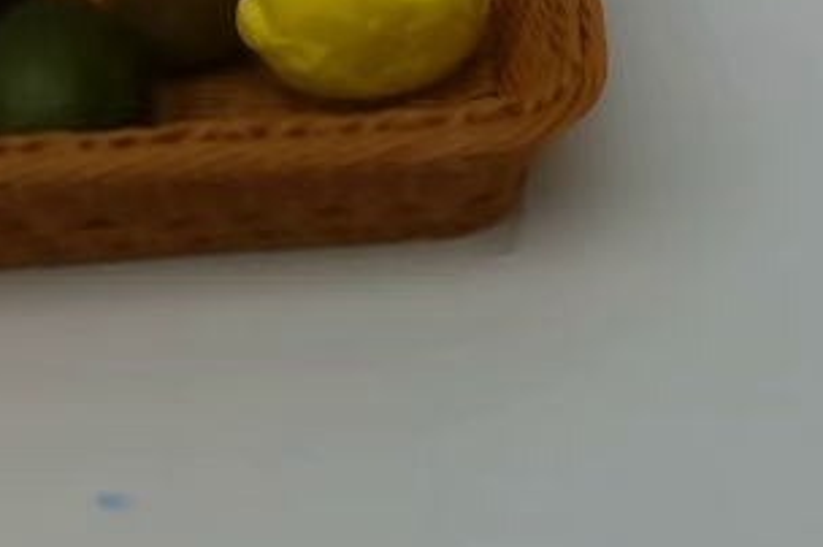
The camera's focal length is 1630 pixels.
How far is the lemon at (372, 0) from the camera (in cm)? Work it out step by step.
Actual size ≈ 8.3 cm
Endpoints: (245, 0), (488, 0)
Size in the image = 488 − 245 = 243 px
Depth = focal length × actual size ÷ size in the image = 1630 × 8.3 ÷ 243 = 55.7 cm
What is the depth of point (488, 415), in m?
0.50
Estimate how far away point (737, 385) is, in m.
0.51
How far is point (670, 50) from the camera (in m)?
0.63
